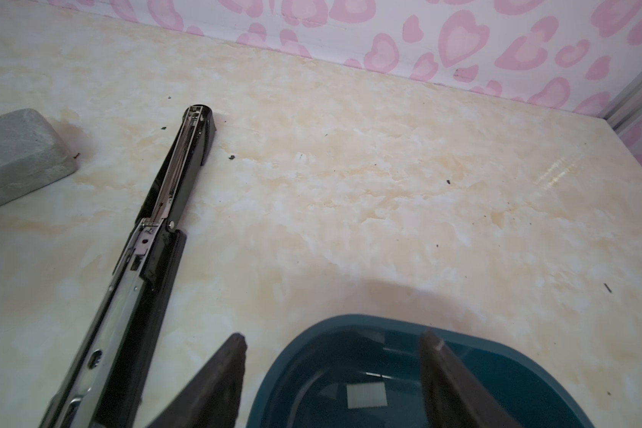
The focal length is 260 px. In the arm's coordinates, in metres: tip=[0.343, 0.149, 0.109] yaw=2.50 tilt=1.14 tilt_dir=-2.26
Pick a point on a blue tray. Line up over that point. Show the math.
Blue tray: pixel (351, 349)
Going straight down, the gripper lands at: (315, 376)
Gap right in the image ≈ 0.022 m
Gap up in the image ≈ 0.011 m
Image right, in the arm's axes = (cos(yaw), sin(yaw)) = (cos(2.50), sin(2.50)) = (-0.801, 0.598)
Image up, in the arm's axes = (-sin(yaw), cos(yaw)) = (-0.598, -0.801)
Move = gap right × image right + gap up × image up = 0.022 × (-0.801, 0.598) + 0.011 × (-0.598, -0.801) = (-0.024, 0.004) m
Goal = tip + move = (0.343, 0.149) + (-0.024, 0.004) = (0.319, 0.153) m
Distance to move = √((-0.024)² + 0.004²) = 0.024 m
Lined up before moving (within 0.02 m)? 0.024 ≥ 0.02, so no
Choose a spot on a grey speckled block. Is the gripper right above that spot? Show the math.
Grey speckled block: pixel (29, 166)
Going straight down, the gripper lands at: (315, 376)
Gap right in the image ≈ -0.245 m
Gap up in the image ≈ 0.137 m
Image right, in the arm's axes = (cos(yaw), sin(yaw)) = (cos(2.50), sin(2.50)) = (-0.801, 0.598)
Image up, in the arm's axes = (-sin(yaw), cos(yaw)) = (-0.598, -0.801)
Move = gap right × image right + gap up × image up = -0.245 × (-0.801, 0.598) + 0.137 × (-0.598, -0.801) = (0.114, -0.256) m
Goal = tip + move = (0.343, 0.149) + (0.114, -0.256) = (0.457, -0.107) m
Distance to move = √(0.114² + (-0.256)²) = 0.280 m
Lined up (within 0.02 m)? 0.280 ≥ 0.02, so no
